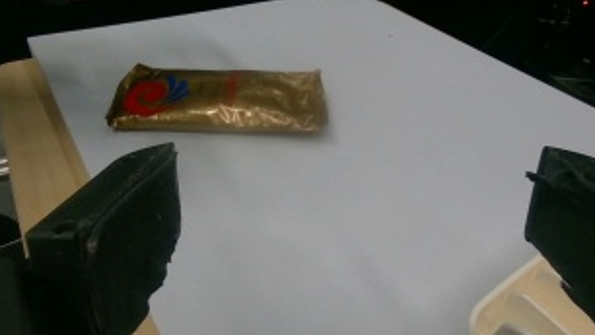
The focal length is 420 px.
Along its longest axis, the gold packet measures 19 cm.
